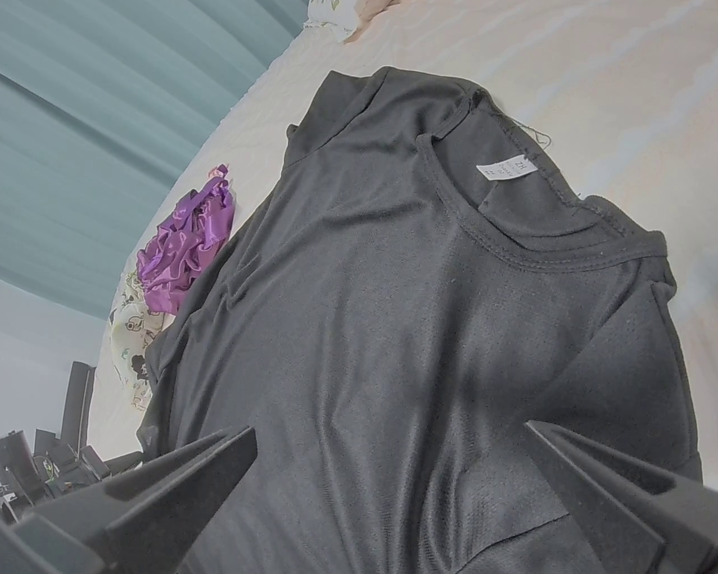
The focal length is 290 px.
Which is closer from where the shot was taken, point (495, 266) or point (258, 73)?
point (495, 266)

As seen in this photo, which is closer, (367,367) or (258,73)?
(367,367)

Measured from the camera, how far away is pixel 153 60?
41.78 inches

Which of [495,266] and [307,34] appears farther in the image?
[307,34]

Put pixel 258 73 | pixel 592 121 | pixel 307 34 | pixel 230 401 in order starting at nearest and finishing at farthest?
1. pixel 592 121
2. pixel 230 401
3. pixel 307 34
4. pixel 258 73

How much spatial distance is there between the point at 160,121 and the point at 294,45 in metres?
0.971

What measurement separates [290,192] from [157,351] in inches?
13.54

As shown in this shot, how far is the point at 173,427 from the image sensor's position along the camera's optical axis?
1.113 ft

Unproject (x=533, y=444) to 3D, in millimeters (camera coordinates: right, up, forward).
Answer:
(56, -51, 78)

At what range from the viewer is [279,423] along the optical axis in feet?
0.695

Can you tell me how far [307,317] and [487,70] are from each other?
270 mm

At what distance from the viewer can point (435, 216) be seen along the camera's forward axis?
0.184 metres

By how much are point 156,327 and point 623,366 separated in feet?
2.129

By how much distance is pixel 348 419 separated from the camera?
0.568 ft

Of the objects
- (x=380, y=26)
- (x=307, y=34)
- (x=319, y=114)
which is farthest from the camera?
(x=307, y=34)

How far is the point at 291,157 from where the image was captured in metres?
0.368

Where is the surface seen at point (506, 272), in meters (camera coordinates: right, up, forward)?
(0.075, 0.008, 0.138)

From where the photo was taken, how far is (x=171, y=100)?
1248 millimetres

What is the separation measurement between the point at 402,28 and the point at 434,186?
0.376 metres

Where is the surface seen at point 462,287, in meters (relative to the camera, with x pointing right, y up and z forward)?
(0.056, 0.000, 0.152)

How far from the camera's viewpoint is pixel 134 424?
0.502 metres

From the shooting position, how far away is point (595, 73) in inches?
5.52

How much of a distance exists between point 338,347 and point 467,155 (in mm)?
163
